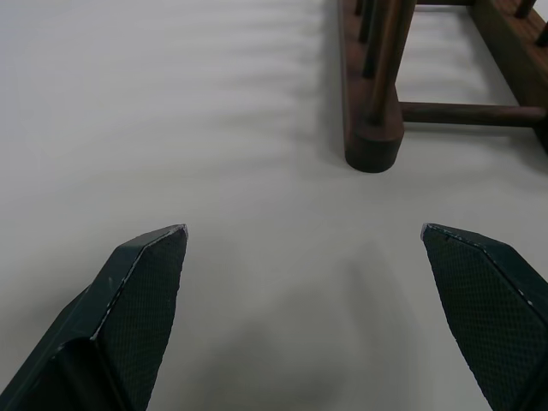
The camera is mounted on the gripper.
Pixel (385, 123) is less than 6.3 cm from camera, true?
no
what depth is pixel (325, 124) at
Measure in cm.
18.1 cm
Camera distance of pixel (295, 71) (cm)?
21.2 cm
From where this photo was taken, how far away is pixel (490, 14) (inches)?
8.9 in
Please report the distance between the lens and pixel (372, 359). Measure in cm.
10.6 cm
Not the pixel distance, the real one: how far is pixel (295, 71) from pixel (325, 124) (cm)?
5.4 cm
